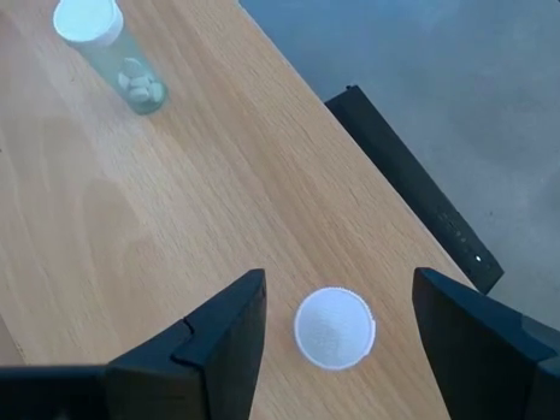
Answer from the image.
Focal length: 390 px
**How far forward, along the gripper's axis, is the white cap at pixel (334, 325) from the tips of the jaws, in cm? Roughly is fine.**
1 cm

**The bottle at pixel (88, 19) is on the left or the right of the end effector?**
left

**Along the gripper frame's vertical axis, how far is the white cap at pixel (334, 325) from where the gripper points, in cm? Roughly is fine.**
2 cm down

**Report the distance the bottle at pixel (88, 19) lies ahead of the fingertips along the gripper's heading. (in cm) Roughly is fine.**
8 cm

